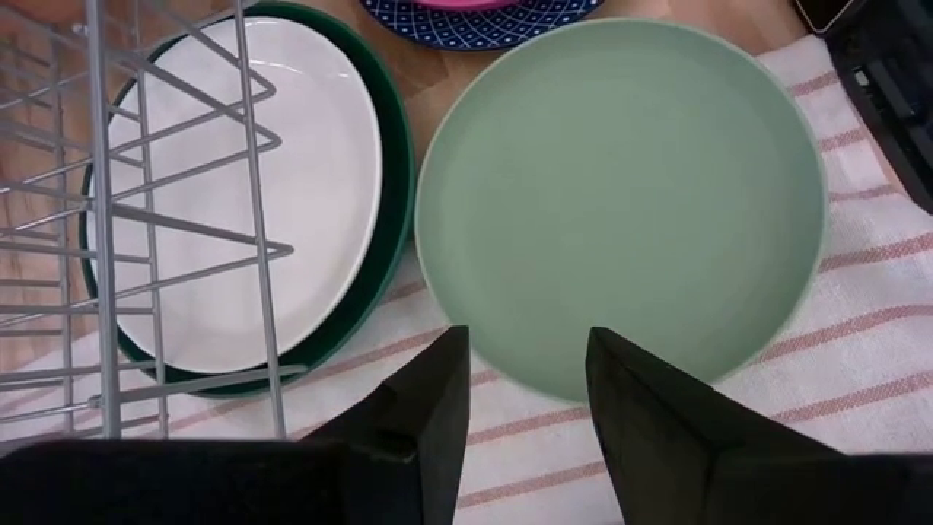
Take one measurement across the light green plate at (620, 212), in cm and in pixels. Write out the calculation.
Real size ~ 19.9 cm
Edge pixels: (418, 236), (822, 176)
Apparent size = sqrt((822 - 418)**2 + (236 - 176)**2) = 408 px
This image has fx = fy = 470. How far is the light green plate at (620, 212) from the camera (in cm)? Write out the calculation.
Depth = focal length * real size / apparent size = 470 * 19.9 / 408 = 22.9 cm
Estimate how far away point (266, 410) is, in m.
0.314
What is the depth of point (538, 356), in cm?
25.5
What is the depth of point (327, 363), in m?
0.305
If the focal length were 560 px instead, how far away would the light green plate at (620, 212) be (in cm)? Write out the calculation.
Depth = focal length * real size / apparent size = 560 * 19.9 / 408 = 27.3 cm
